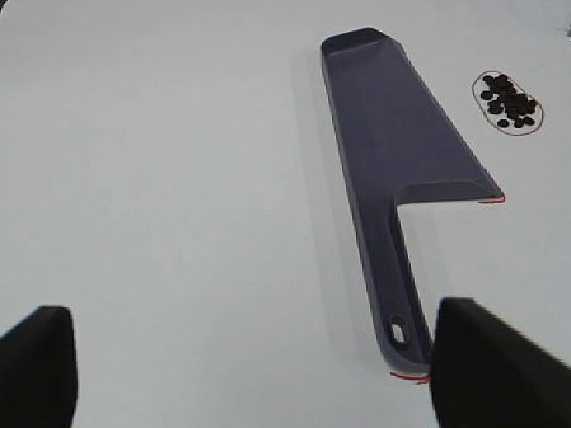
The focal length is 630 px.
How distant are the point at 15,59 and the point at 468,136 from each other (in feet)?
1.34

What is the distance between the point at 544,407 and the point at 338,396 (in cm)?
30.4

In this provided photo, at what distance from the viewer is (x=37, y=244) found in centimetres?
44.1

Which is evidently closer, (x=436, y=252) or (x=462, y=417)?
(x=462, y=417)

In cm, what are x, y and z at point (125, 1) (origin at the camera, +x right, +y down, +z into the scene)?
(-16.4, -21.7, 62.7)

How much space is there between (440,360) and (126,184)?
391 millimetres

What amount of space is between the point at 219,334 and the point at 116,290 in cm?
7.8

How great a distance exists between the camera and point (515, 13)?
0.61 metres

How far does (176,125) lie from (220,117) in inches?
1.49

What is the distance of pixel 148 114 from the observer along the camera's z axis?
1.720 ft

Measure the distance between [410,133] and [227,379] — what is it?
249 millimetres

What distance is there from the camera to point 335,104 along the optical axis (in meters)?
0.53

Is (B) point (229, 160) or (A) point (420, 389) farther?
(B) point (229, 160)

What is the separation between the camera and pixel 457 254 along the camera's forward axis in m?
0.44

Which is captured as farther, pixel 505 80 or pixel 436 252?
pixel 505 80

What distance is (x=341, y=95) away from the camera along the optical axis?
0.54 m

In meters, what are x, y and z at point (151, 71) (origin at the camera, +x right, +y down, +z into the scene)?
(-0.121, -0.129, 0.559)

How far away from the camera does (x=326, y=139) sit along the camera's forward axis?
1.671 feet

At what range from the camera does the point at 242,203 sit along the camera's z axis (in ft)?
1.53

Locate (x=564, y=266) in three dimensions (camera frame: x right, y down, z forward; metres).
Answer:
(0.186, 0.034, 0.438)

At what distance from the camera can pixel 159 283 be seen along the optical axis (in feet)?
1.39

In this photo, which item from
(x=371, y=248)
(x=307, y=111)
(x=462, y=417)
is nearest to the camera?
(x=462, y=417)

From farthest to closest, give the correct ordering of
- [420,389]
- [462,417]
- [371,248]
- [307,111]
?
[307,111] → [371,248] → [420,389] → [462,417]
